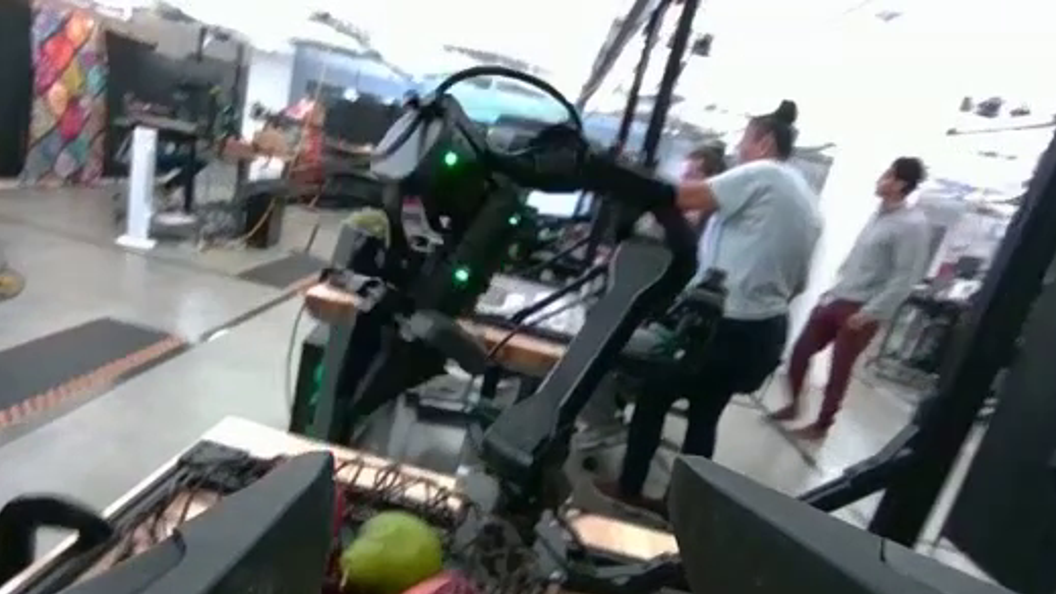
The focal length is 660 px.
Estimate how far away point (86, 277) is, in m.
4.135
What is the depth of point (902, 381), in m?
5.384
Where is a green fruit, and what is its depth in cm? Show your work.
Position in the image: (391, 558)
Edges: (346, 578), (433, 529)
Apparent span = sqrt((433 - 346)^2 + (578 - 529)^2) = 100 px
Actual span: about 8.1 cm
Depth = focal length * actual span / apparent span = 660 * 8.1 / 100 = 53.5 cm
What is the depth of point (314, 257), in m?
5.938
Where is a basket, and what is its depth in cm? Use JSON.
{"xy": [485, 550], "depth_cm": 58.5}
